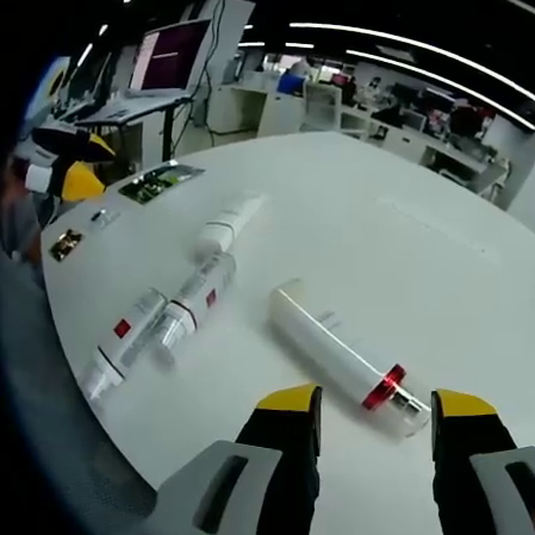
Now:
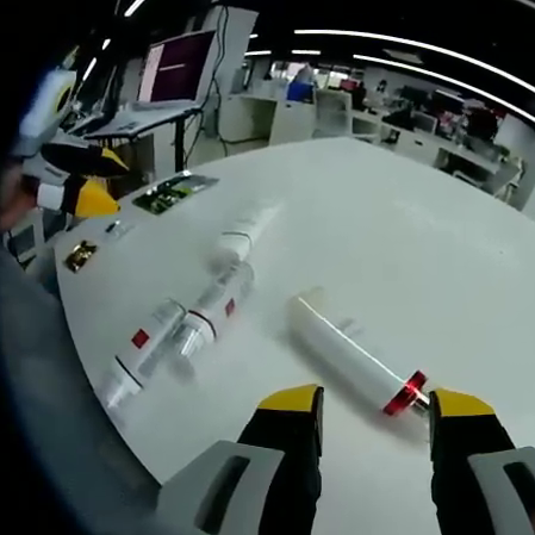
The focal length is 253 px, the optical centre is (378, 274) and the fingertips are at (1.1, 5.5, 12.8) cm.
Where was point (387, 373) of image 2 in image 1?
[366, 367]
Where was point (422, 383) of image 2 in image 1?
[401, 376]
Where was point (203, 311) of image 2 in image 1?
[184, 301]
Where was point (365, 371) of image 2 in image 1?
[344, 364]
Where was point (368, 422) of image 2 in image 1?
[348, 416]
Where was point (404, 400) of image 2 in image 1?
[383, 394]
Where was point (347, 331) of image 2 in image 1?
[326, 324]
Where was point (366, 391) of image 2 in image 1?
[345, 384]
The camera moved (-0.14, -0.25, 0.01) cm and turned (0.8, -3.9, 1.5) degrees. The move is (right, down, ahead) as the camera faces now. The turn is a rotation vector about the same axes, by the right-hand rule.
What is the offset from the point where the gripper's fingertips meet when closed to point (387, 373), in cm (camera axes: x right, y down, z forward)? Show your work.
Match in image 1: (366, 367)
Lens distortion: small
With the camera's turn undone = (366, 367) rotated by (-0.8, 3.9, -1.5) degrees = (386, 371)
Shift in y = 371 - 373 = -2 px, too small to triangulate
Depth ≈ 17.7 cm
Right of the camera ≈ 0.7 cm
Down from the camera ≈ 7.3 cm
From the fingertips = (right, down, depth) - fingertips = (0.7, 7.3, 17.7) - (1.1, 5.5, 12.8) = (-0.4, 1.8, 4.9) cm
Is that point where the fingertips would close? no
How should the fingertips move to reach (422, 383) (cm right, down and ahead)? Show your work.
Match in image 1: (401, 376)
Lens distortion: small
With the camera's turn undone = (401, 376) rotated by (-0.8, 3.9, -1.5) degrees = (421, 380)
Shift in y = 380 - 383 = -3 px, too small to triangulate
Depth ≈ 18.0 cm
Right of the camera ≈ 3.4 cm
Down from the camera ≈ 8.3 cm
From the fingertips = (right, down, depth) - fingertips = (3.4, 8.3, 18.0) - (1.1, 5.5, 12.8) = (2.3, 2.8, 5.2) cm
Is that point where the fingertips would close? no
